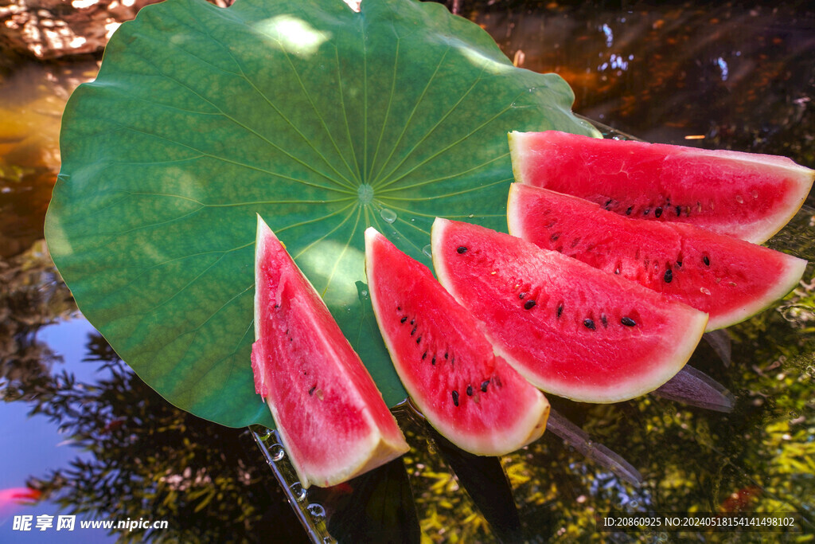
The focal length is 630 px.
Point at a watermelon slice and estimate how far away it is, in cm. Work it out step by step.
Position in the image: (658, 254)
Endpoints: (507, 208), (785, 294)
Size in pixels = sqrt((785 - 507)**2 + (294 - 208)**2) = 291 px
Real size ~ 19.0 cm
Distance from the camera = focal length * real size / size in pixels = 630 * 19.0 / 291 = 41.1 cm
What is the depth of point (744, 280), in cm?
39.8
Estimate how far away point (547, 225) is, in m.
0.436
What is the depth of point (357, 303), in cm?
42.3
